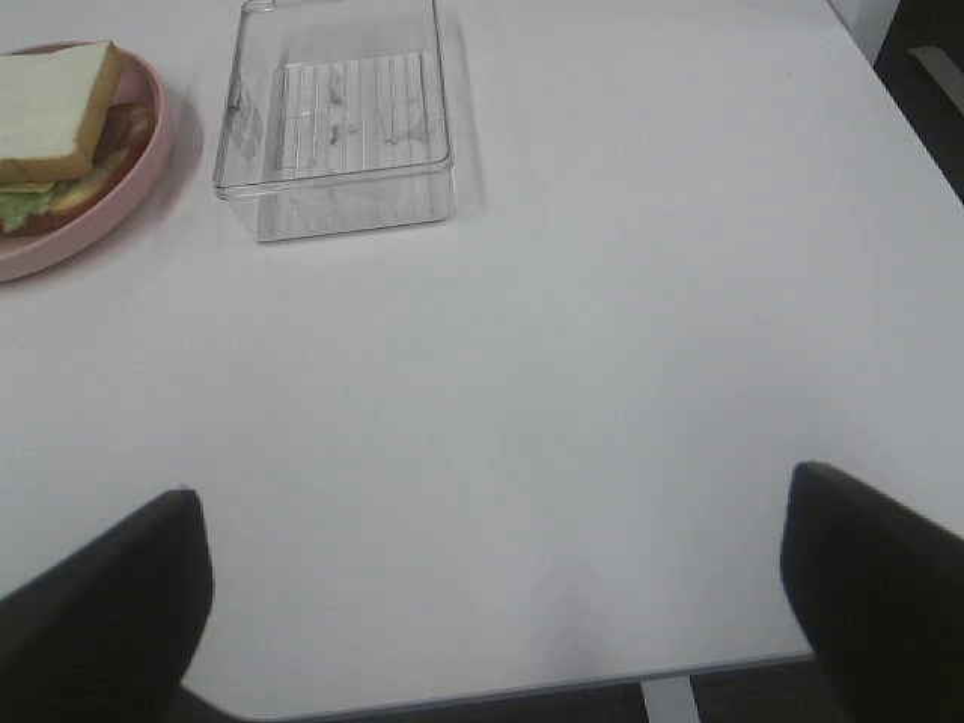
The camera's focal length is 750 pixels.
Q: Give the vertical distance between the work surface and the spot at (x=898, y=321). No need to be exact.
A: approximately 0 in
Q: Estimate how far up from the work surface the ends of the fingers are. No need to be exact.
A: approximately 8 in
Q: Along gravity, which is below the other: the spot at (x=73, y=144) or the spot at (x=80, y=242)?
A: the spot at (x=80, y=242)
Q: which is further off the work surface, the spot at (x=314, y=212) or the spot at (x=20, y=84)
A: the spot at (x=20, y=84)
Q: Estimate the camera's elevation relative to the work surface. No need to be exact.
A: approximately 13 in
